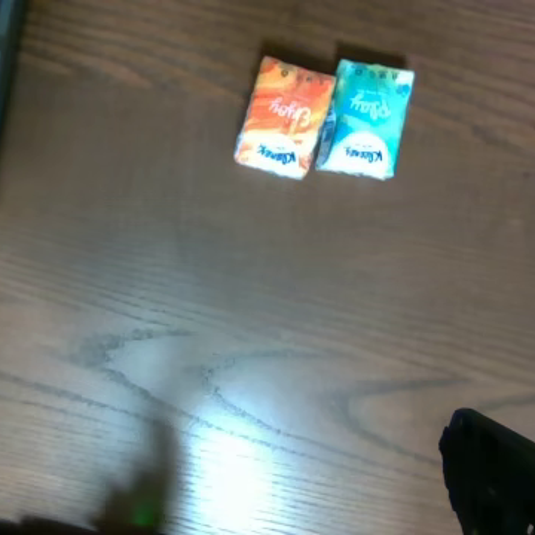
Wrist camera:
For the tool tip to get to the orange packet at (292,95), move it 2 inches to the right, 1 inch up and 11 inches forward.
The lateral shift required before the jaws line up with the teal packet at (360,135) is 4 inches to the right.
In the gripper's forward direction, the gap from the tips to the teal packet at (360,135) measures 10 inches.
